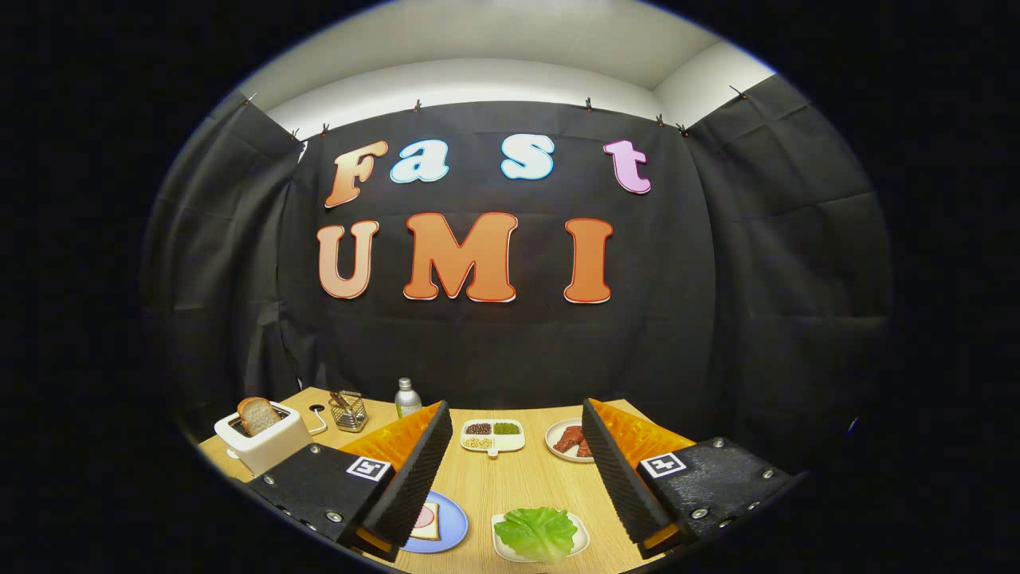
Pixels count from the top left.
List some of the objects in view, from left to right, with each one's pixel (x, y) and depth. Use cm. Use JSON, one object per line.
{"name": "orange letter sign", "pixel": [329, 237], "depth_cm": 81.8}
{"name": "metal wire basket", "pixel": [349, 413], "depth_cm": 49.5}
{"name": "orange letter sign", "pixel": [358, 163], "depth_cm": 80.6}
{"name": "silver bottle", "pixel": [407, 401], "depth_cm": 50.7}
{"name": "orange letter sign", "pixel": [485, 247], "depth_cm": 79.6}
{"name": "white divided tray", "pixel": [500, 442], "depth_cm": 53.5}
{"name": "cooked meat piece", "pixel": [572, 435], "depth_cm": 55.2}
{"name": "orange letter sign", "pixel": [587, 285], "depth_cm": 81.6}

